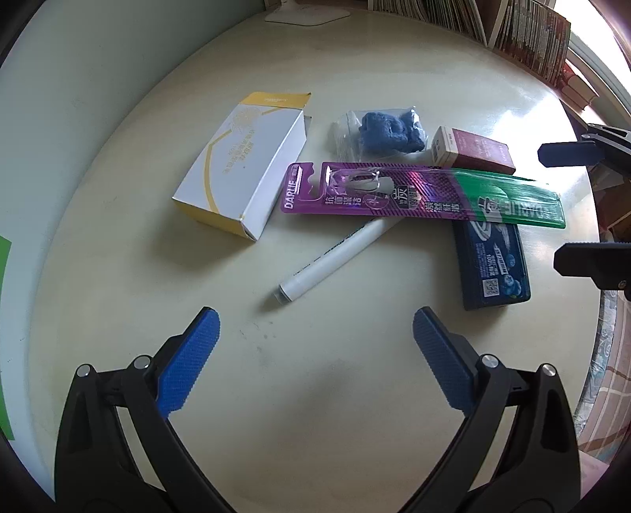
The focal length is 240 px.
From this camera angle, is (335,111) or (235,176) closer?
(235,176)

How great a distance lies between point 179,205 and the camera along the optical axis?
0.481ft

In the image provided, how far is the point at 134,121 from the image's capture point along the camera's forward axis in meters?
0.243

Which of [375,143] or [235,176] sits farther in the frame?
[375,143]

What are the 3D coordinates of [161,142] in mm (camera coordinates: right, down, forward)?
(-173, -118, 214)

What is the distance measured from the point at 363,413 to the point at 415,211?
13.1cm

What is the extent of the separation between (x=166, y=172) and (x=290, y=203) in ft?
0.462

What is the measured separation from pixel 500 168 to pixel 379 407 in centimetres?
19.0

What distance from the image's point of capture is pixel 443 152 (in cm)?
15.0

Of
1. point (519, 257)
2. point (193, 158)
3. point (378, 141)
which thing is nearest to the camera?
point (519, 257)

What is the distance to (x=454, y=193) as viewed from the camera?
0.141 meters

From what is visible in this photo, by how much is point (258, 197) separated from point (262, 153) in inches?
1.18

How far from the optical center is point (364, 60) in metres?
0.233

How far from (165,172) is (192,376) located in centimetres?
19.8

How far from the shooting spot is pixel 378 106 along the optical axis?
20.0 cm

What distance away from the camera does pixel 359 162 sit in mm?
163

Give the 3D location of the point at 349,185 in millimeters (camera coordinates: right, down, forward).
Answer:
(22, -42, 158)

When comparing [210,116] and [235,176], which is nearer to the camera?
[235,176]

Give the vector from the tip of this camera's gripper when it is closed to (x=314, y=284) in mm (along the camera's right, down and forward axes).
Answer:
(-1, -12, 17)

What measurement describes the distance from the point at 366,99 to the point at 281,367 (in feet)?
0.789

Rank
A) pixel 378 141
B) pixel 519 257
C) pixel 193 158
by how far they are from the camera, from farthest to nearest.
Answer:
pixel 193 158 > pixel 378 141 > pixel 519 257

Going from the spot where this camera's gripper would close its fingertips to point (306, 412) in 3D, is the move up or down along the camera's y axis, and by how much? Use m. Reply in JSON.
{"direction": "down", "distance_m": 0.066}

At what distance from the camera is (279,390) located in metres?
0.131

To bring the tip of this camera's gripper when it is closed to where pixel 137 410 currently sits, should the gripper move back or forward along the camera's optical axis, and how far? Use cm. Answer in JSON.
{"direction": "back", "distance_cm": 8.8}

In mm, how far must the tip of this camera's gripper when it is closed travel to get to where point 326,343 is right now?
25

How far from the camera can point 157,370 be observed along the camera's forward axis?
0.062m

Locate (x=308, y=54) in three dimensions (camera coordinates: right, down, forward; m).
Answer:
(-0.011, -0.255, 0.247)
